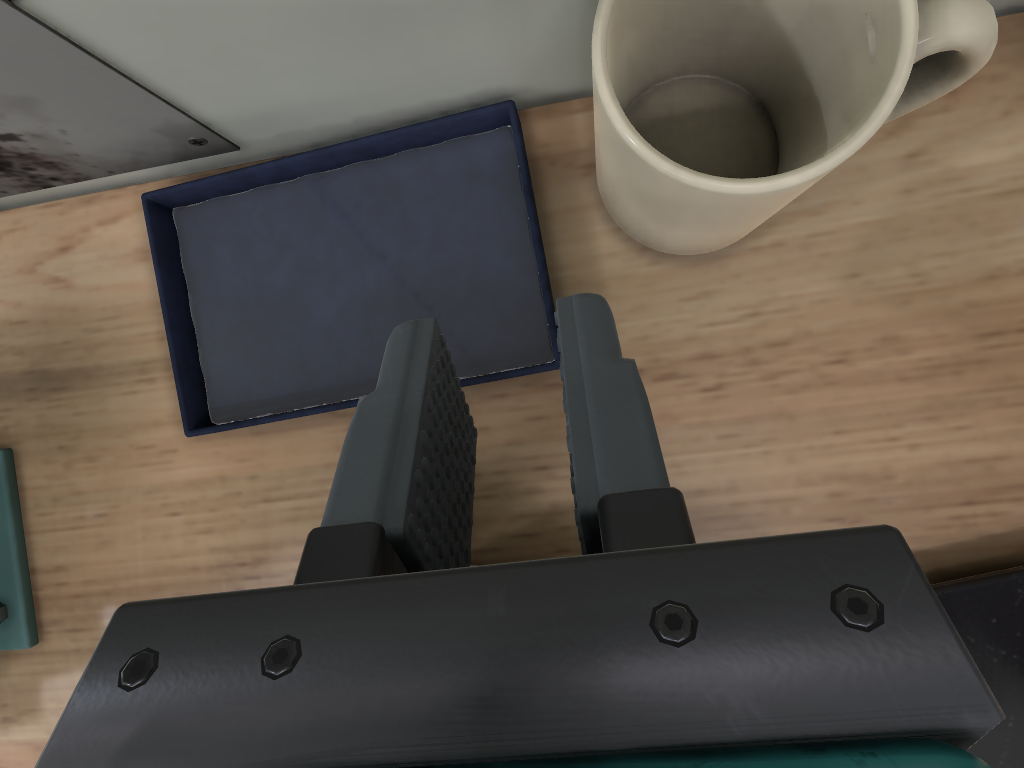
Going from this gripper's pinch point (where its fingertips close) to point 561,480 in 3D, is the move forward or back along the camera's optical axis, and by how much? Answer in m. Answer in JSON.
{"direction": "forward", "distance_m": 0.120}

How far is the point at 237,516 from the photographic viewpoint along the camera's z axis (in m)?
0.272

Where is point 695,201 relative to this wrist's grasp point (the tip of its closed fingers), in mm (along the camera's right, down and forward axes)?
(51, -49, 30)

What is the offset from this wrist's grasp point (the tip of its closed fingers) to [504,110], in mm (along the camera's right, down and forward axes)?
(-3, -108, 101)

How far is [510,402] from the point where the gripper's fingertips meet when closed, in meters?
0.122

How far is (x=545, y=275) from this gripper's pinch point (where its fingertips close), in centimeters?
10.8

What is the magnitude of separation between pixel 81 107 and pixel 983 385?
0.356 metres

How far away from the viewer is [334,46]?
0.192 metres

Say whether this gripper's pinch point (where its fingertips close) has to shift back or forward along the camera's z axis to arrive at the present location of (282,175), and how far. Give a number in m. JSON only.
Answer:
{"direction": "forward", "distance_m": 0.124}

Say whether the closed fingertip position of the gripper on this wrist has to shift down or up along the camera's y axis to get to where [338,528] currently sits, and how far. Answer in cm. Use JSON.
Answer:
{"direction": "down", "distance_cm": 2.3}

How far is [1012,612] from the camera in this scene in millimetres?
211

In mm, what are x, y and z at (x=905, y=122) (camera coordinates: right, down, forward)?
(157, -104, 229)

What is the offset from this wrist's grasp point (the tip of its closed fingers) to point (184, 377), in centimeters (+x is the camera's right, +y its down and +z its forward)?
(-14.6, 0.0, 12.5)

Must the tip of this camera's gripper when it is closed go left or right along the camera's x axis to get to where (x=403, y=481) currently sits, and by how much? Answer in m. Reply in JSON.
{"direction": "left", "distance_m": 0.017}

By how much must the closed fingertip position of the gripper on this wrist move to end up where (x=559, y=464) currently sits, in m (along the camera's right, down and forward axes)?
(0.021, 0.038, 0.120)

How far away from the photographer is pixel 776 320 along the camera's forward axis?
0.778 ft

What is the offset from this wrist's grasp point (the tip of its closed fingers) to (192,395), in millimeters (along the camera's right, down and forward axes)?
(-144, 8, 128)

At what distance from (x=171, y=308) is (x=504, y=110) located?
169mm

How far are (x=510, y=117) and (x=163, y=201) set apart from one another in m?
0.161

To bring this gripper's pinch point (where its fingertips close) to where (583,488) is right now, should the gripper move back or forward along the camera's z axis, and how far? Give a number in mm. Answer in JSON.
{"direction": "back", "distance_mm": 50}
